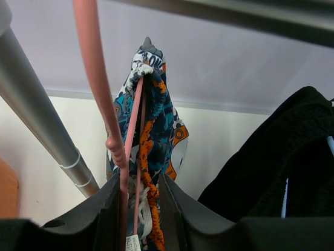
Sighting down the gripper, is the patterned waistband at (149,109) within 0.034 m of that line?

yep

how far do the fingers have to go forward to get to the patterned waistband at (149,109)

4.5 cm ahead.

